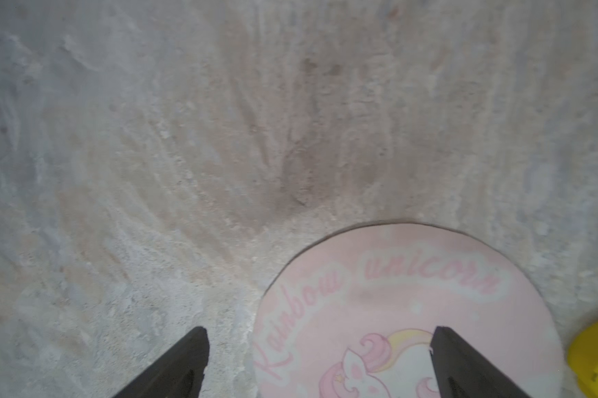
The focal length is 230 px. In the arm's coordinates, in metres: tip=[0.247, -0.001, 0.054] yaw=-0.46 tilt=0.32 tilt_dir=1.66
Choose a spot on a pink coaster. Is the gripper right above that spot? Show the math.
Pink coaster: pixel (353, 309)
Going straight down, the gripper lands at: (334, 280)
Offset right in the picture ≈ 0.013 m
Offset up in the picture ≈ -0.017 m
Picture right, in the arm's axes = (cos(yaw), sin(yaw)) = (cos(-0.46), sin(-0.46)) = (0.896, -0.444)
Picture up, in the arm's axes = (-sin(yaw), cos(yaw)) = (0.444, 0.896)
Move = offset right × picture right + offset up × picture up = 0.013 × (0.896, -0.444) + (-0.017) × (0.444, 0.896) = (0.004, -0.021) m
New position = tip + move = (0.247, -0.001) + (0.004, -0.021) = (0.251, -0.022) m
Distance to move = √(0.004² + (-0.021)²) = 0.021 m
Lined up (within 0.02 m)? 0.021 ≥ 0.02, so no
